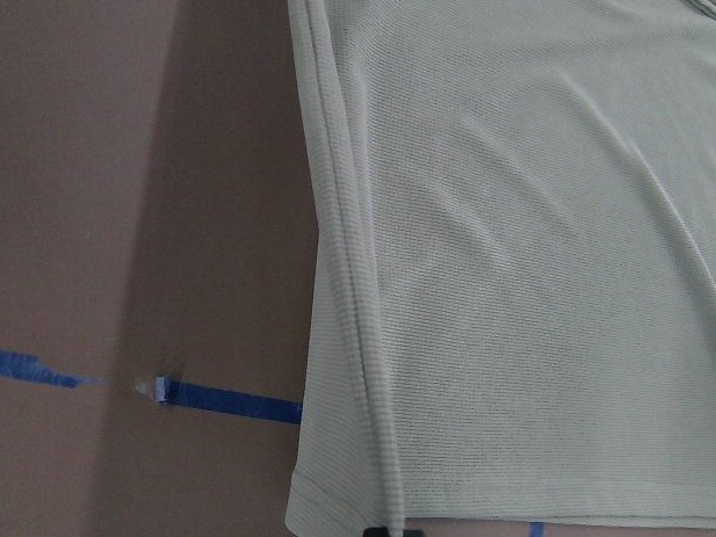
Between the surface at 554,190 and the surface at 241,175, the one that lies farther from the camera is the surface at 554,190.
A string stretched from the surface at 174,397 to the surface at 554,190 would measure 249 mm.
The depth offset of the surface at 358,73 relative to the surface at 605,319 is -64 mm.
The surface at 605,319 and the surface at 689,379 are 92 mm apart.
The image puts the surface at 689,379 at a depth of 378 mm.
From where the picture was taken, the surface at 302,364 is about 261 mm away.
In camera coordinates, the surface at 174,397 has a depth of 234 mm.
